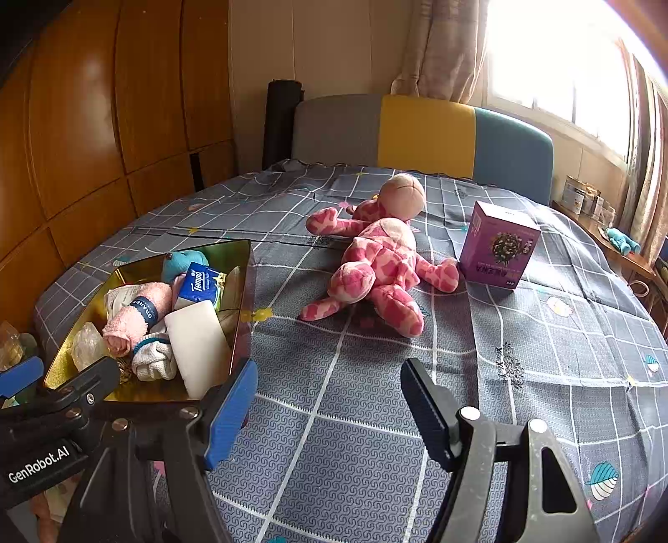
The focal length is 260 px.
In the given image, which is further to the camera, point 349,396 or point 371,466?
point 349,396

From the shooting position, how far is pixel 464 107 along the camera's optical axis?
70.0 centimetres

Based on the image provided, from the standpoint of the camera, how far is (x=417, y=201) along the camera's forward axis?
13.70 inches

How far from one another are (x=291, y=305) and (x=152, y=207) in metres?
0.97

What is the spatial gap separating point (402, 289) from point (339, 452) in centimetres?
17.8

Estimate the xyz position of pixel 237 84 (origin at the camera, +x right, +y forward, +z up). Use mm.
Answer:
(-516, 1030, 1179)

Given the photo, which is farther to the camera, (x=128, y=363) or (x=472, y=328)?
(x=472, y=328)

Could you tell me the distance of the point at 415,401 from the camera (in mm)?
93

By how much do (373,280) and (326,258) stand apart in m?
0.18

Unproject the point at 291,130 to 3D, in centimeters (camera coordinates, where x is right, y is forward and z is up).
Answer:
(-17.0, 100.4, 74.5)

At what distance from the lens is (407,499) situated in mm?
141

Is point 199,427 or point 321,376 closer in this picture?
point 199,427

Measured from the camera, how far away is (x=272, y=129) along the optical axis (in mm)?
1005

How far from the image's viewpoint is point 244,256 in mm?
380

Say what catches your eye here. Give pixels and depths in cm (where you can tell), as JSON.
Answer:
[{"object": "giraffe", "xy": [375, 267]}, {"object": "purple box", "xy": [496, 247], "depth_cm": 31.1}, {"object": "bed", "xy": [334, 417], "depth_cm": 20.6}]

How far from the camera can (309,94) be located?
1002 millimetres

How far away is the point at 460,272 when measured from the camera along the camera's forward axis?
1.189 ft

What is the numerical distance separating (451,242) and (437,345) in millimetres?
283
